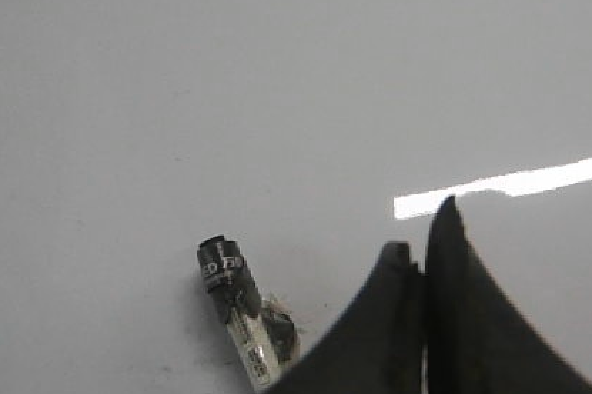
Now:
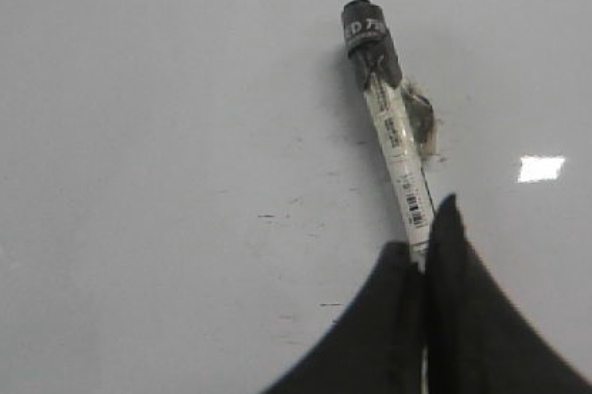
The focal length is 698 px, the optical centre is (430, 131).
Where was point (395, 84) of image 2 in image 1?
[256, 314]
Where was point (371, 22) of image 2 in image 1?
[227, 260]
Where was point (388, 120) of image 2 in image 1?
[252, 351]
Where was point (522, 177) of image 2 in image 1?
hidden
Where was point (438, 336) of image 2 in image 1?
on the gripper
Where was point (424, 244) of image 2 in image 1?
out of view
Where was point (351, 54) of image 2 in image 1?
[210, 292]
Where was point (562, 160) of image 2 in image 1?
hidden
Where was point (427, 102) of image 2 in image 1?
[287, 317]
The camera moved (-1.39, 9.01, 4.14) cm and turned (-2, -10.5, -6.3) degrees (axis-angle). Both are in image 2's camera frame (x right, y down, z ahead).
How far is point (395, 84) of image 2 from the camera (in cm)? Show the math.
Same point in image 1: (256, 314)
Lens distortion: small
With the camera's turn undone = (256, 314) rotated by (2, 10.5, 6.3) degrees = (371, 271)
Disparity in y = 271 − 84 = 187 px
Pixels from centre = 271 − 131 = 140 px
Depth = (focal length × move down − pixels from centre × move ahead) ÷ disparity = (698 × 9.01 − 140 × 4.14) ÷ 187 = (6288.98 − 579.6) ÷ 187 = 5709.38 ÷ 187 = 30.5 cm
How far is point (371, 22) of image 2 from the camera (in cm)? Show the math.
Same point in image 1: (227, 260)
Lens distortion: small
With the camera's turn undone = (227, 260) rotated by (2, 10.5, 6.3) degrees = (350, 216)
Disparity in y = 216 − 22 = 194 px
Pixels from centre = 216 − 131 = 85 px
Depth = (focal length × move down − pixels from centre × move ahead) ÷ disparity = (698 × 9.01 − 85 × 4.14) ÷ 194 = (6288.98 − 351.9) ÷ 194 = 5937.08 ÷ 194 = 30.6 cm
